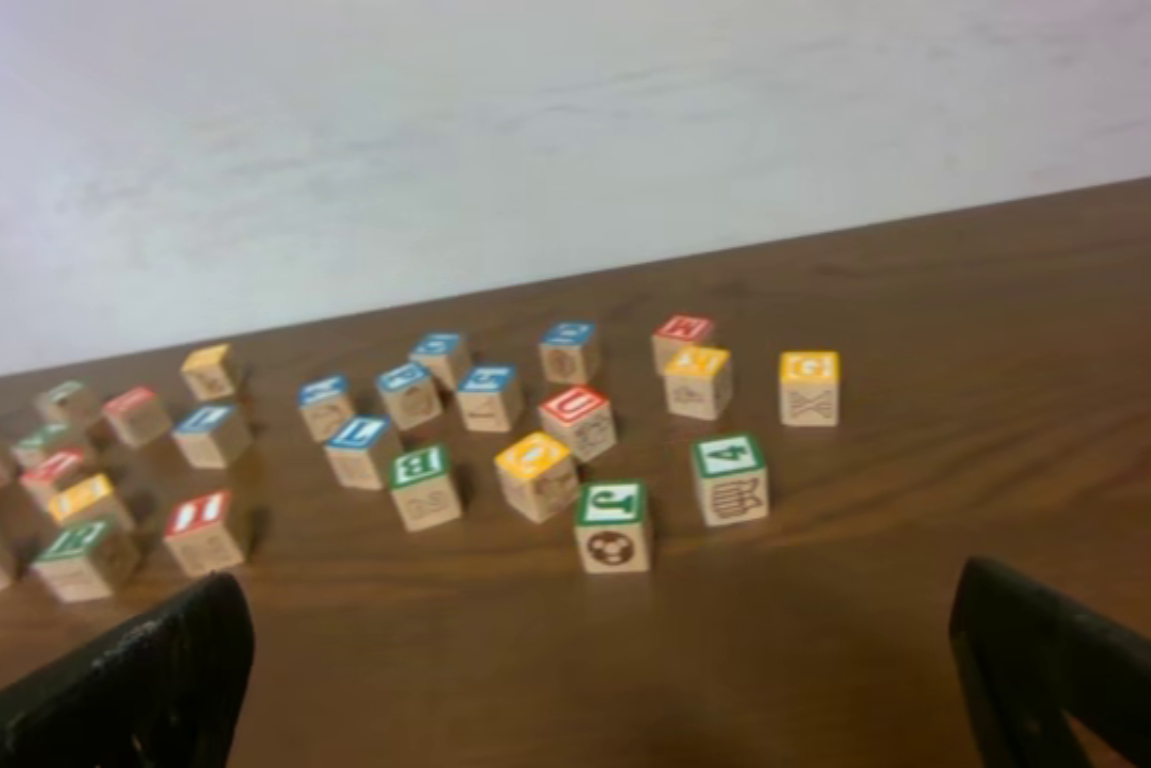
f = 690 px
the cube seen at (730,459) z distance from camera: 33 centimeters
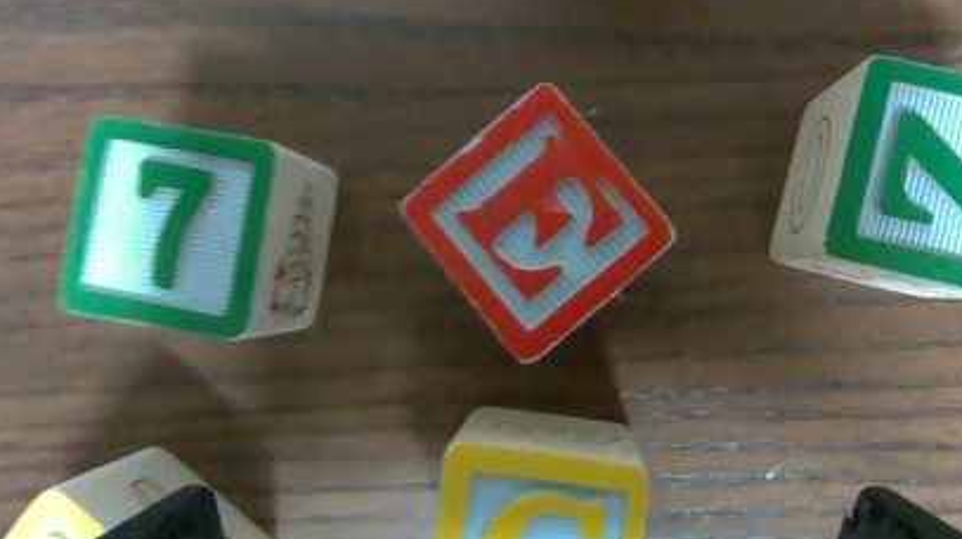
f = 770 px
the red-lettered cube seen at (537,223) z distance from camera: 11 centimeters
